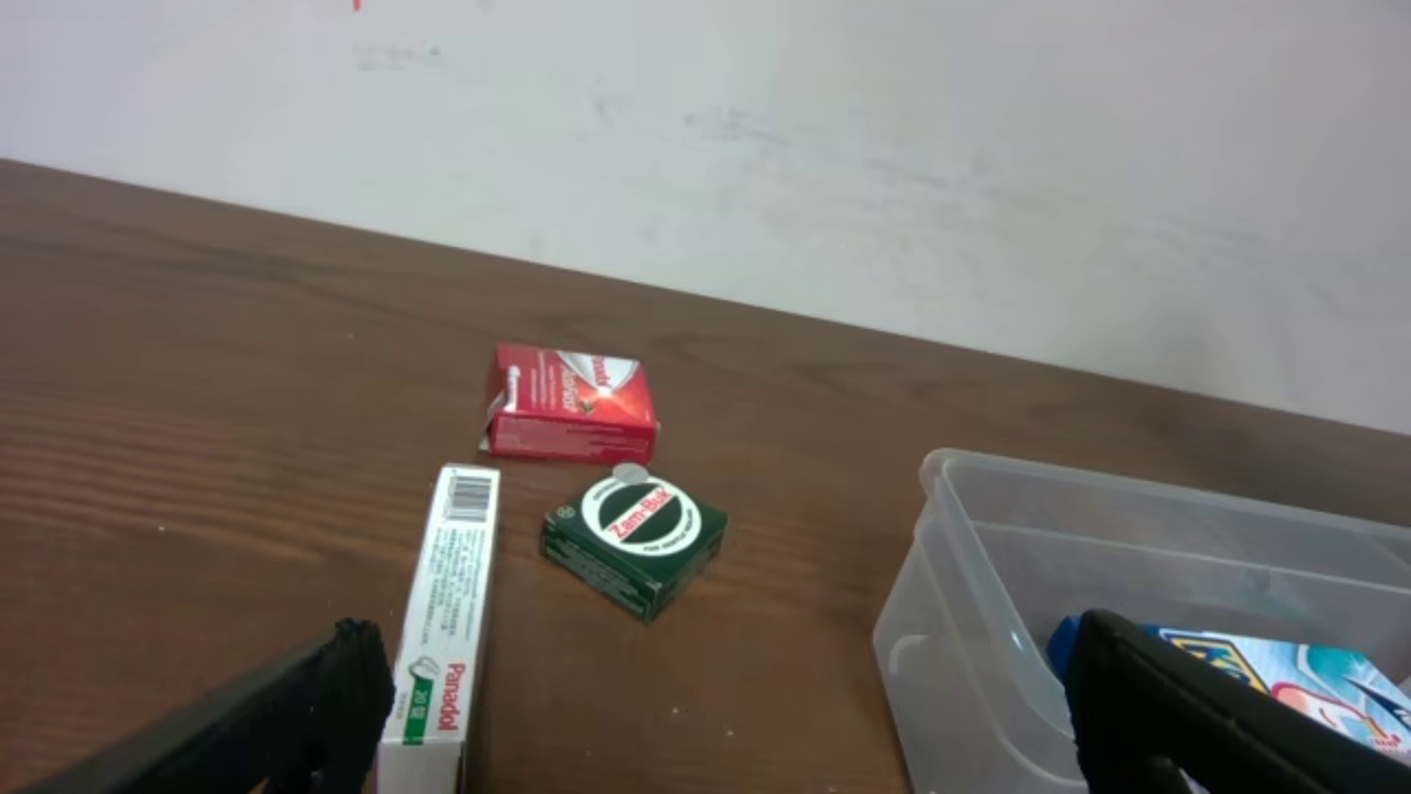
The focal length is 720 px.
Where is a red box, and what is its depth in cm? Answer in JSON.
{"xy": [569, 398], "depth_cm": 38.7}
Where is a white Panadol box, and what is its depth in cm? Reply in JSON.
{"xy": [444, 629], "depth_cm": 22.5}
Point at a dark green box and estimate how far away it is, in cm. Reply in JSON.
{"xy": [633, 537], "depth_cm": 31.9}
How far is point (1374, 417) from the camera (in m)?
0.732
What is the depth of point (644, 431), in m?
0.390
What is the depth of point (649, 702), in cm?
28.1
